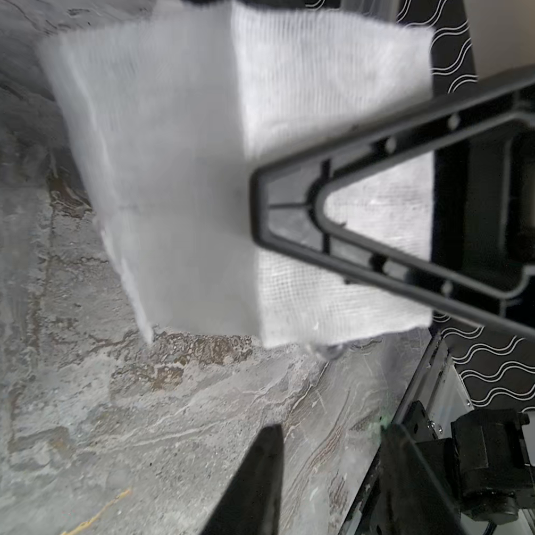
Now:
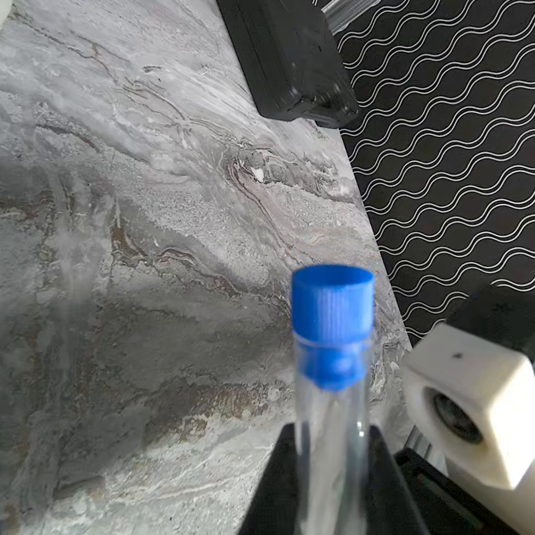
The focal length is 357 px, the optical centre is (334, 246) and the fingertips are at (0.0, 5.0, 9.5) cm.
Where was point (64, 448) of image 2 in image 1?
[15, 401]
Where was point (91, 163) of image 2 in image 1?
[14, 111]
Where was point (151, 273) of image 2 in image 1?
[102, 224]
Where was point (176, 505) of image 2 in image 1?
[155, 451]
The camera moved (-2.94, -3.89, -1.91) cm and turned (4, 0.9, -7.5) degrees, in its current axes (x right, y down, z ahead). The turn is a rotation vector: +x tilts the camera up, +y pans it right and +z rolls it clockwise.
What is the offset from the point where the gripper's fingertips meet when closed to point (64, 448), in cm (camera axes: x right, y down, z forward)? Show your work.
In image 1: (15, 401)
Lens distortion: small
Without the rotation = (15, 401) rotated by (-4, -0.9, 7.5) degrees = (-25, 388)
Parallax in x = -25 - 64 = -89 px
Pixels from centre = -25 - 334 = -359 px
Depth = (focal length * move right - pixels from centre * move ahead) / parallax = (357 * (-2.94) - (-359) * (-1.91)) / (-89) = (-1049.58 - 685.69) / (-89) = -1735.27 / (-89) = 19.5 cm
Right of the camera ≈ -14.8 cm
Down from the camera ≈ 10.3 cm
From the fingertips = (right, down, depth) - fingertips = (-14.8, 10.3, 19.5) - (0.0, 5.0, 9.5) = (-14.8, 5.3, 10.0) cm
Would the fingertips close on that exact spot? no
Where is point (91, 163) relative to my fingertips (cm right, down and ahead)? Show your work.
In image 1: (14, 111)
Lens distortion: small
Without the rotation = (14, 111) rotated by (-4, -0.9, 7.5) degrees = (31, 97)
Parallax in y = 97 - 163 = -66 px
Pixels from centre = 97 - 246 = -149 px
Depth = (focal length * move down - pixels from centre * move ahead) / parallax = (357 * (-3.89) - (-149) * (-1.91)) / (-66) = (-1388.73 - 284.59) / (-66) = -1673.32 / (-66) = 25.4 cm
Right of the camera ≈ -17.3 cm
Down from the camera ≈ -5.5 cm
From the fingertips = (right, down, depth) - fingertips = (-17.3, -5.5, 25.4) - (0.0, 5.0, 9.5) = (-17.3, -10.5, 15.9) cm
Would the fingertips close on that exact spot? no
